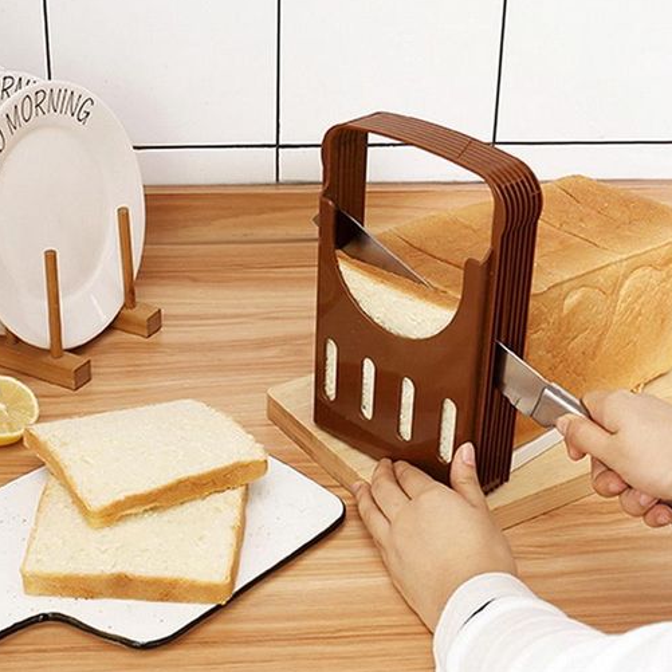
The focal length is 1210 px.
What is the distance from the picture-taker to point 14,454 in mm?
983

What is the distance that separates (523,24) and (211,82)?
0.36 meters

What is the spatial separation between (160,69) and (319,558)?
66 centimetres

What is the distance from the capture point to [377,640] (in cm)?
81

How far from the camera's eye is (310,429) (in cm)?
100

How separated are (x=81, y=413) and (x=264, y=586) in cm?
28

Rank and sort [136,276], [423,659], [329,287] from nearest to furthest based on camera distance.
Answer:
[423,659]
[329,287]
[136,276]

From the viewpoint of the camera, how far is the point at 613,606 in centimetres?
85

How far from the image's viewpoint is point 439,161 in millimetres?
1423

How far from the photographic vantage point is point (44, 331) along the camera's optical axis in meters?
1.11

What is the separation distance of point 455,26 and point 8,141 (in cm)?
54

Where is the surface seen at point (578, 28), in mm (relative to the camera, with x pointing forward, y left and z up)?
(1378, -278, 352)

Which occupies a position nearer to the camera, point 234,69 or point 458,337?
point 458,337

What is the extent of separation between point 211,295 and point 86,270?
5.6 inches

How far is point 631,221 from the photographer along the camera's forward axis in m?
1.05

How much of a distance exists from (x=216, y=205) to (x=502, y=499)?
57 centimetres

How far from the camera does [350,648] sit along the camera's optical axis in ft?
2.64

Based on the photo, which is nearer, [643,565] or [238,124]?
[643,565]

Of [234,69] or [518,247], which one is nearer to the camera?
[518,247]

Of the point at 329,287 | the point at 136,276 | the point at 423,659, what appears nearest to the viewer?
the point at 423,659

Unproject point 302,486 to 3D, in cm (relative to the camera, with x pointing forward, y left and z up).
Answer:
(94, 3, -12)

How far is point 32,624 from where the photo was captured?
2.65 ft

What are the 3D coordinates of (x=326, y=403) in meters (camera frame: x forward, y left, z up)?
(0.99, 0.01, -0.06)
